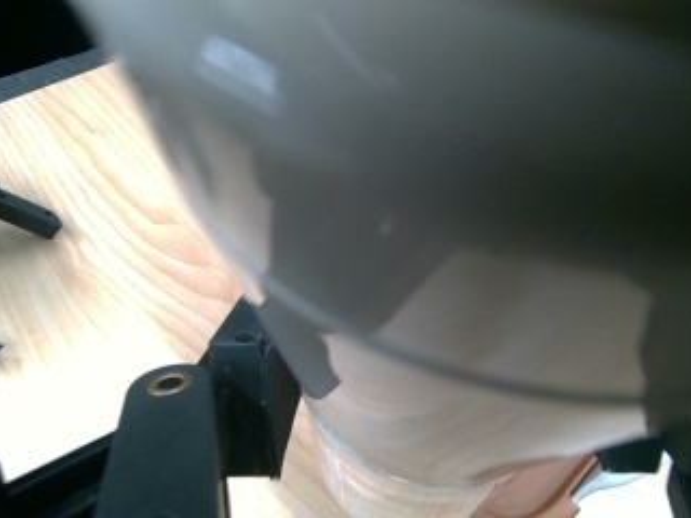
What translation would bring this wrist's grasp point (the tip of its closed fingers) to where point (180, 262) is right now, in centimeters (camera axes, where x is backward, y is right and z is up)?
(-22.9, -13.3, 0.6)

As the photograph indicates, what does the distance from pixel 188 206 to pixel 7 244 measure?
125 millimetres

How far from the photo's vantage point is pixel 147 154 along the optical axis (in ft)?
1.320

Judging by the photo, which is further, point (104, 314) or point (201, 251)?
point (201, 251)

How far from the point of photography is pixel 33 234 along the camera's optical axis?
0.354 metres

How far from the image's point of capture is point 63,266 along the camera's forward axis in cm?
33.9

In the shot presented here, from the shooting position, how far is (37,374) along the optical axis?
29.4cm

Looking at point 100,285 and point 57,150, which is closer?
point 100,285

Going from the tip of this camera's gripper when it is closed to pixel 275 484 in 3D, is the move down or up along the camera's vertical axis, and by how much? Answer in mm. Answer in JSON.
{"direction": "down", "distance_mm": 115}

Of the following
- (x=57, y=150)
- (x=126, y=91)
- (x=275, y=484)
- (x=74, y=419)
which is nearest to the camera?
(x=275, y=484)

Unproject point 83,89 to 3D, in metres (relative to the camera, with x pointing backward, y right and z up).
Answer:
(-0.450, -0.241, 0.157)

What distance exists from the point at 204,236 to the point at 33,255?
0.116 meters

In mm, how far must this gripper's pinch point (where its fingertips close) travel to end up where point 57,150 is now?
400

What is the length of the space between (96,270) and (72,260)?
21 mm

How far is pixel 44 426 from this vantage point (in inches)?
10.89

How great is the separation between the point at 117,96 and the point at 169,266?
0.207 m

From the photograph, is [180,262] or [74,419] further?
[180,262]

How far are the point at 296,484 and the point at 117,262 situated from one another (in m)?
0.198

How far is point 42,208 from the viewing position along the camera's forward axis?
1.101ft

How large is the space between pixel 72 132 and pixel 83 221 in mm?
105

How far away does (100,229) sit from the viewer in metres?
0.357

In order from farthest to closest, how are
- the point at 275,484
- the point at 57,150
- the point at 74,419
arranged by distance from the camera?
the point at 57,150, the point at 74,419, the point at 275,484

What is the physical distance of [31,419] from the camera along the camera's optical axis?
27.9 cm

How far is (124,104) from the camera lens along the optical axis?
43.9cm

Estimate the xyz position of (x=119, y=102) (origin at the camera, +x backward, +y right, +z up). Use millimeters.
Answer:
(-440, -204, 142)

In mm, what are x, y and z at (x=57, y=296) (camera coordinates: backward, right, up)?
(-325, -191, -25)
